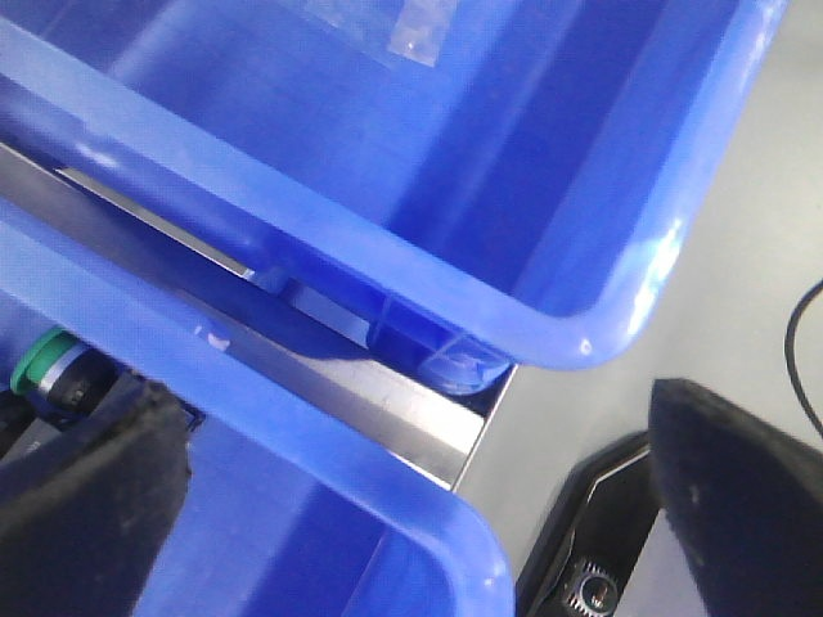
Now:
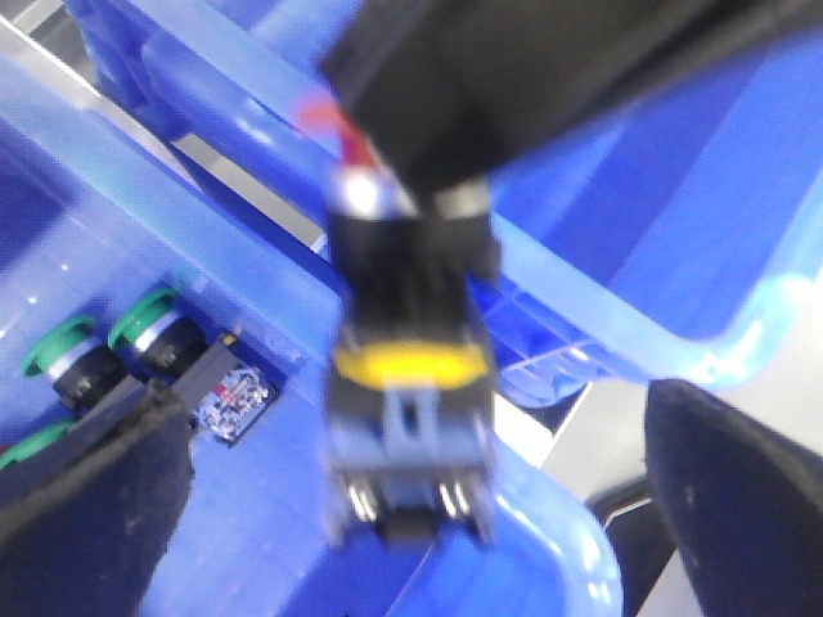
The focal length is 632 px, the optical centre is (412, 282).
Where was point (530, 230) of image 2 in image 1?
[448, 215]
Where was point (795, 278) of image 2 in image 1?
[665, 241]
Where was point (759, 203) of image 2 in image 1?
[640, 166]
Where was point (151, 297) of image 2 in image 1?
[49, 335]
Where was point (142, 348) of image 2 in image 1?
[47, 388]
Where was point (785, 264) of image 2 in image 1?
[651, 227]
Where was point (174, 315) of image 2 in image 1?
[78, 349]
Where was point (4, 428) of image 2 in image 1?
out of view
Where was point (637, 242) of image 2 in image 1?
[555, 214]
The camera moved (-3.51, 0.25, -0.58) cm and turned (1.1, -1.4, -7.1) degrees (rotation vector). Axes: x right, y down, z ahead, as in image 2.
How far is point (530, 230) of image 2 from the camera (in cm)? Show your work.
Match in image 1: (448, 215)
Lens distortion: small
Without the rotation = (448, 215) rotated by (-1.1, 1.4, 7.1) degrees = (471, 233)
Parallax in x = 471 − 530 = -59 px
Pixels from centre = 471 − 412 = 59 px
Depth = (focal length × move right − pixels from centre × move ahead) ÷ parallax = (632 × (-3.51) − 59 × (-0.58)) ÷ (-59) = (-2218.32 − (-34.22)) ÷ (-59) = -2184.1 ÷ (-59) = 37.0 cm
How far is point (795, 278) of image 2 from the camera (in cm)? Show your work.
Match in image 1: (665, 241)
Lens distortion: small
Without the rotation = (665, 241) rotated by (-1.1, 1.4, 7.1) degrees = (685, 286)
Parallax in x = 685 − 795 = -110 px
Pixels from centre = 685 − 412 = 273 px
Depth = (focal length × move right − pixels from centre × move ahead) ÷ parallax = (632 × (-3.51) − 273 × (-0.58)) ÷ (-110) = (-2218.32 − (-158.34)) ÷ (-110) = -2059.98 ÷ (-110) = 18.7 cm
